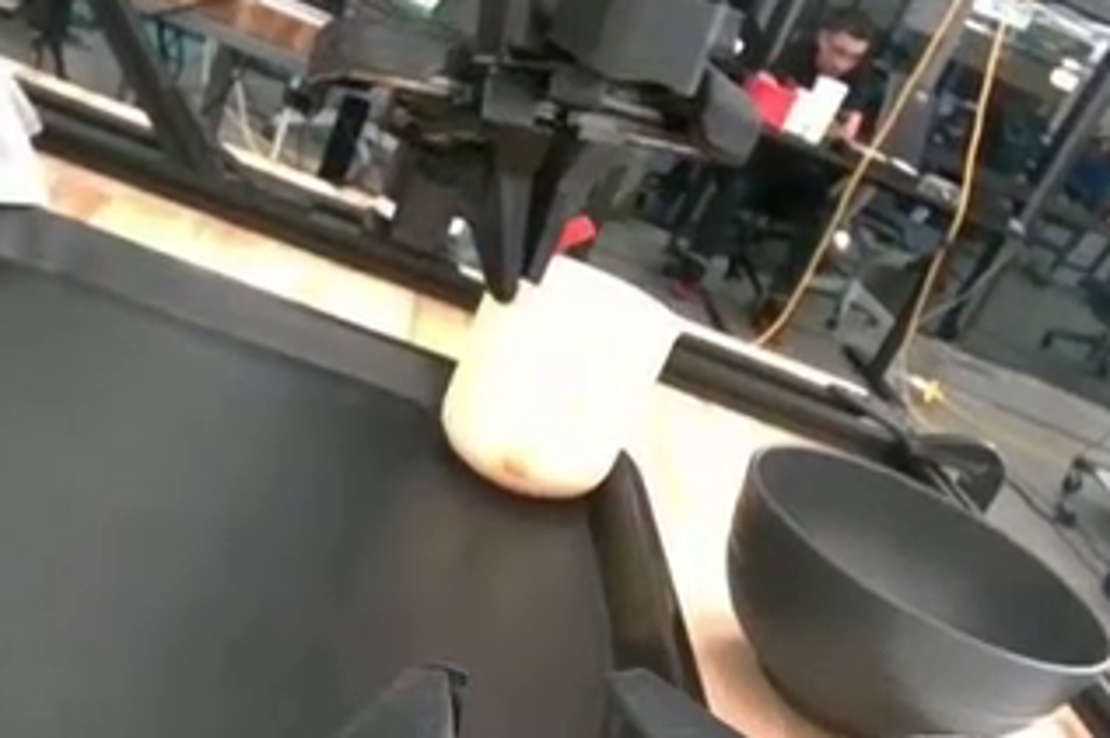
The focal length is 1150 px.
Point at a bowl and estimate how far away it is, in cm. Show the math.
Location: (926, 634)
Endpoints: (733, 537), (1062, 701)
Apparent size = √((1062 − 733)² + (701 − 537)²) = 368 px
Actual size ≈ 12.7 cm
Depth = focal length × actual size ÷ apparent size = 1150 × 12.7 ÷ 368 = 39.7 cm
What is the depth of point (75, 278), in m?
0.547
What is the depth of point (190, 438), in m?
0.457
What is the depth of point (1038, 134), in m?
4.451
